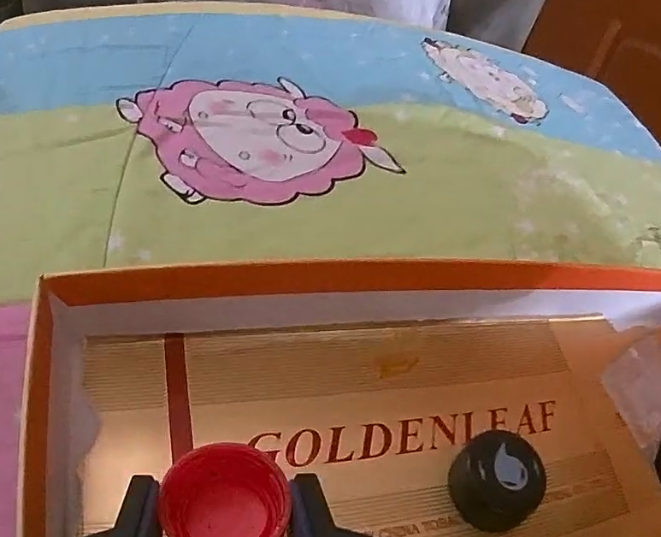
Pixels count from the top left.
- camera-to-orange-rimmed cardboard tray at 368,275 distance: 0.160 meters
- range to the red bottle cap at 225,516: 0.109 meters
- the black cap at 497,480 distance to camera: 0.136 meters
- nearer item, the spot at 99,114 vs the spot at 447,145: The spot at 99,114
- measured depth of the sheep-print cloth at 257,143: 0.240 meters
- the spot at 4,231–the black cap at 497,480 distance: 0.194 meters
- the spot at 204,333 z-depth: 0.162 meters
